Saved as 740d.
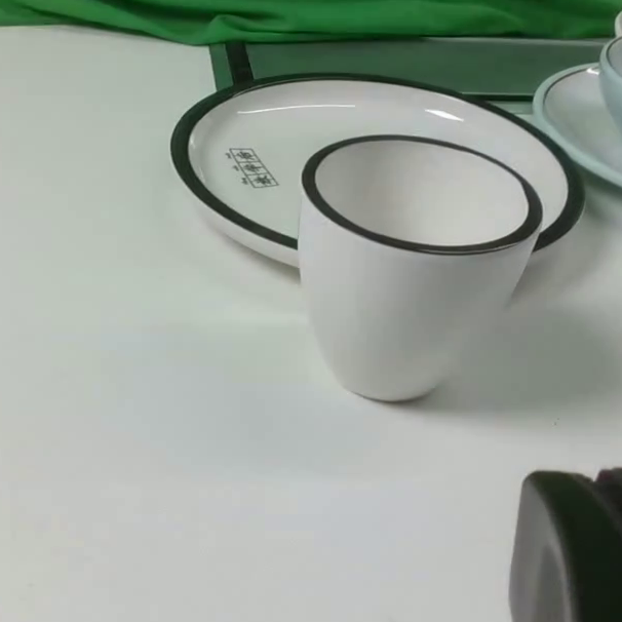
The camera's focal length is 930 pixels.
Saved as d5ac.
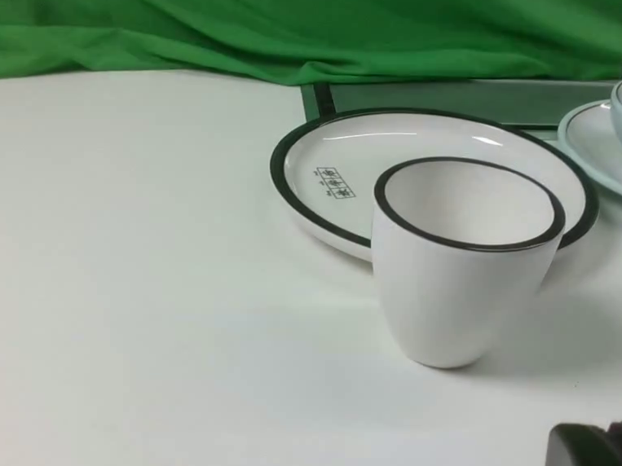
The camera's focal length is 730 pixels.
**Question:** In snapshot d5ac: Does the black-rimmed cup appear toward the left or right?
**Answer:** right

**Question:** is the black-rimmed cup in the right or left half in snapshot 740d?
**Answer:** right

